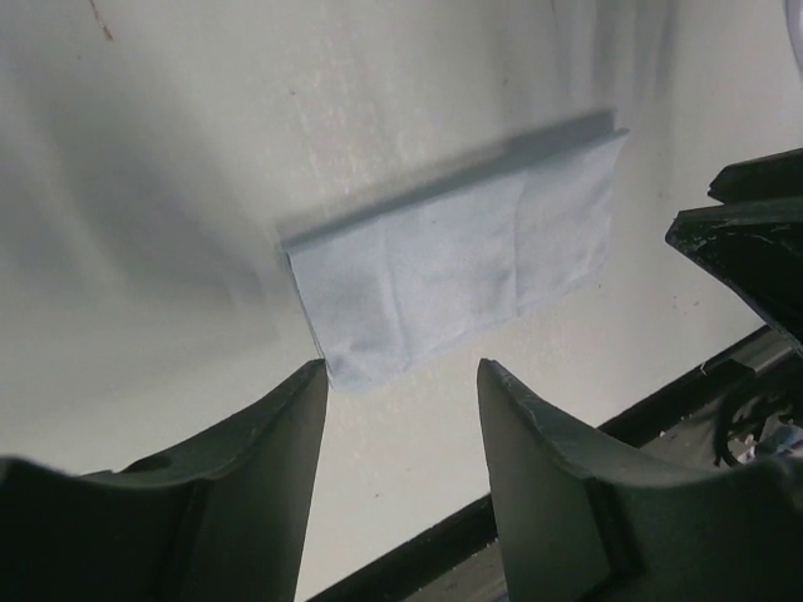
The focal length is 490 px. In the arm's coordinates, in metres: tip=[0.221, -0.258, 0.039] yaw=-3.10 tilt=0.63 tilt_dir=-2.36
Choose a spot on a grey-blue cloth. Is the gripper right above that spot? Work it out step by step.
Grey-blue cloth: at (399, 282)
Spot straight below the gripper: (358, 319)
Gap right in the image ≈ 0.015 m
Gap up in the image ≈ 0.011 m
Image right, in the arm's axes = (cos(yaw), sin(yaw)) = (cos(-3.10), sin(-3.10)) = (-0.999, -0.042)
Image up, in the arm's axes = (-sin(yaw), cos(yaw)) = (0.042, -0.999)
Move = gap right × image right + gap up × image up = 0.015 × (-0.999, -0.042) + 0.011 × (0.042, -0.999) = (-0.015, -0.012) m
Target = tip + move = (0.221, -0.258) + (-0.015, -0.012) = (0.206, -0.270) m
Distance to move = √((-0.015)² + (-0.012)²) = 0.019 m
Lined up (within 0.02 m)? 0.019 < 0.02, so yes
